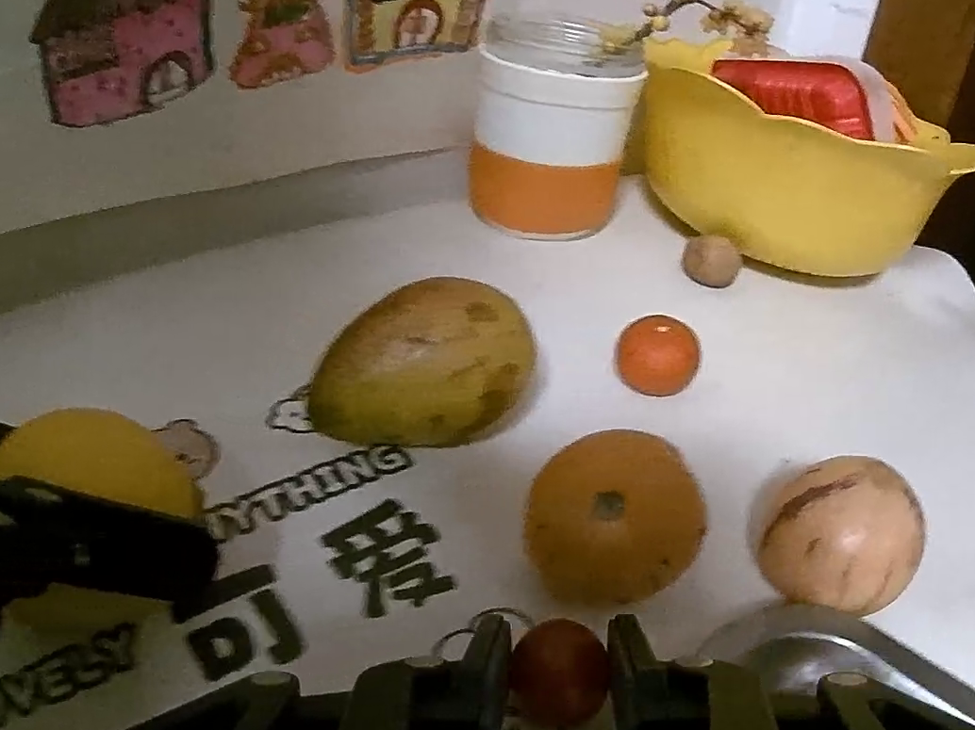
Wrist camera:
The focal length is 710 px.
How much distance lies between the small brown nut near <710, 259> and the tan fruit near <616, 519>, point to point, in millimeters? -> Roughly 204 millimeters.
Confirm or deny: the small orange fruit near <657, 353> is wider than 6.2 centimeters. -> No.
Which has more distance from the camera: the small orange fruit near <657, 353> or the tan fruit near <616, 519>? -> The small orange fruit.
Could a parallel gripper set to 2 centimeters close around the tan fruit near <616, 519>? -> No.
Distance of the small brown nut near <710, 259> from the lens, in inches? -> Roughly 13.1 inches.
